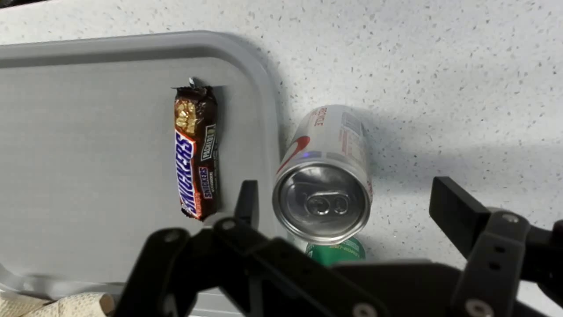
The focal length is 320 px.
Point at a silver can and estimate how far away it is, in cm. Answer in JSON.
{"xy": [321, 197], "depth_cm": 17.6}
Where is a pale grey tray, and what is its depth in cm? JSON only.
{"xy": [89, 189], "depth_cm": 33.9}
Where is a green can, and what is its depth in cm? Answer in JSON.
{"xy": [346, 251], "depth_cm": 28.2}
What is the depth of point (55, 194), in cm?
35.0
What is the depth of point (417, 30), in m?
0.225
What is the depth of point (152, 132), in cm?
29.5
